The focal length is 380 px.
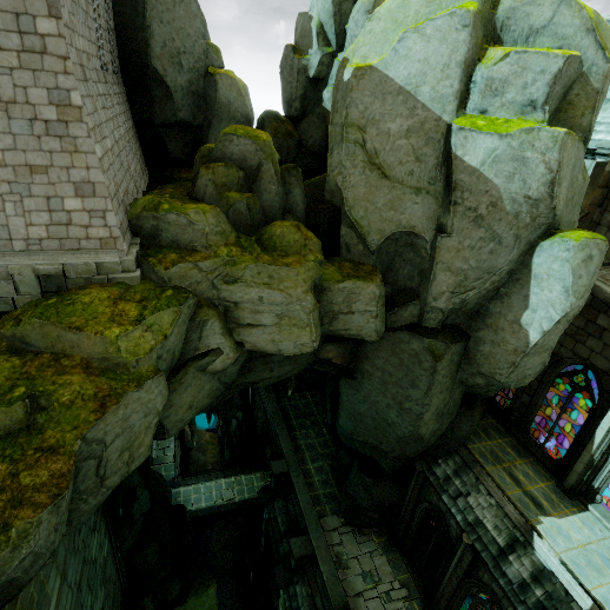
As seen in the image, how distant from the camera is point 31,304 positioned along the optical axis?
8.96 meters

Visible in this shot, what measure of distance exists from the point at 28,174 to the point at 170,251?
388 cm

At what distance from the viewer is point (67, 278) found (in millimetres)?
9690

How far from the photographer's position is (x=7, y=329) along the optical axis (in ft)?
28.0

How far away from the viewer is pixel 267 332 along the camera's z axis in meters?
11.4

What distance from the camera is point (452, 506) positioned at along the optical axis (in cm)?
1567

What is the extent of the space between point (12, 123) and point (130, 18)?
10.8 metres

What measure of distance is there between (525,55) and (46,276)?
539 inches

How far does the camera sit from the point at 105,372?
803cm

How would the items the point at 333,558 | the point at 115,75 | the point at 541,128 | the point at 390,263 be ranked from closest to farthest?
the point at 541,128
the point at 390,263
the point at 115,75
the point at 333,558

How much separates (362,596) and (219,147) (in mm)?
20306

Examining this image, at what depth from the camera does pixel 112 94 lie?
44.2 feet

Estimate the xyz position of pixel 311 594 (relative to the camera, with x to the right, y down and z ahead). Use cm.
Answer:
(24, 1366, 1830)

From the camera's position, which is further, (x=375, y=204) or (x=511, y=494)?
(x=511, y=494)

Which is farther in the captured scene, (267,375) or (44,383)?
(267,375)

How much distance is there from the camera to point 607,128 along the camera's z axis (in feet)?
54.7

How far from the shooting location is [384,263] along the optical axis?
1301 cm

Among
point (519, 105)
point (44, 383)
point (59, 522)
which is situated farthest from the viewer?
point (519, 105)

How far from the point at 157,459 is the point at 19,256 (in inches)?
1014

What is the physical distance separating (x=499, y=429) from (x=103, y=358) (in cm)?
1670

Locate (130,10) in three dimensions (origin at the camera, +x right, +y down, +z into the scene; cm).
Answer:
(-750, -1262, 1535)

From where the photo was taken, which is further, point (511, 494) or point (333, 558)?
point (333, 558)

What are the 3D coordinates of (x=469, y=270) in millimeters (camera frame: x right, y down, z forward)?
(4914, -1069, 11634)
